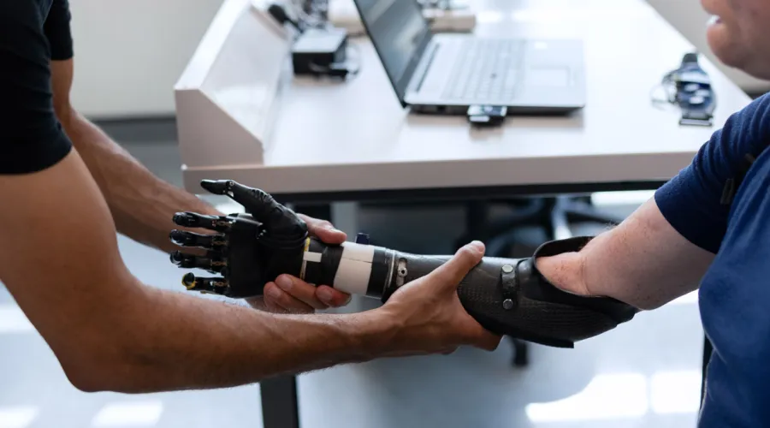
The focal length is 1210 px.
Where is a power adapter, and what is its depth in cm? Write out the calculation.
Position in the image: (321, 52)
Opposite edges: (292, 57), (346, 48)
Apparent span = √((346 - 292)² + (57 - 48)²) = 55 px
Physical span ≈ 10.0 cm
Depth = focal length × physical span / apparent span = 1210 × 10.0 / 55 = 220.0 cm
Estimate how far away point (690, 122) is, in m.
1.927
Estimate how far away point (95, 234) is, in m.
1.402
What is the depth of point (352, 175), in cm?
184.0
